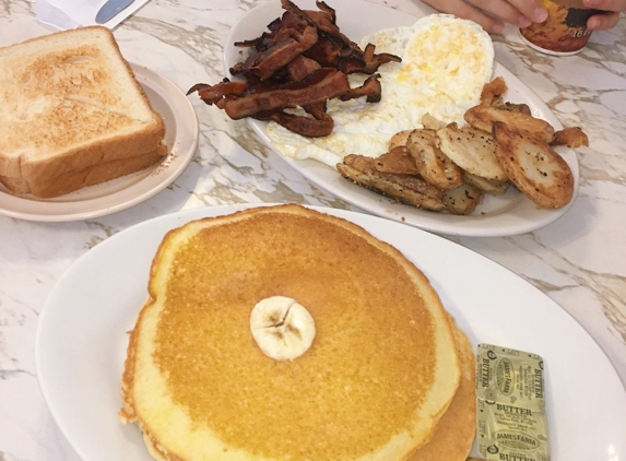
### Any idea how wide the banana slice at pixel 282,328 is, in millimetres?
30 mm

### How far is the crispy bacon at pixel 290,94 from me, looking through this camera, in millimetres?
542 mm

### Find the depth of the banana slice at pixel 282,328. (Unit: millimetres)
406 mm

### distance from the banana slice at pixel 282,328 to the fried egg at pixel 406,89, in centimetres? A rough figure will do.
25 cm

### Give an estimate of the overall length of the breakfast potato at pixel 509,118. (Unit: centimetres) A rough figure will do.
6 cm

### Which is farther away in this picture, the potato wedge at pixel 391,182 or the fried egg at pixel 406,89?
The fried egg

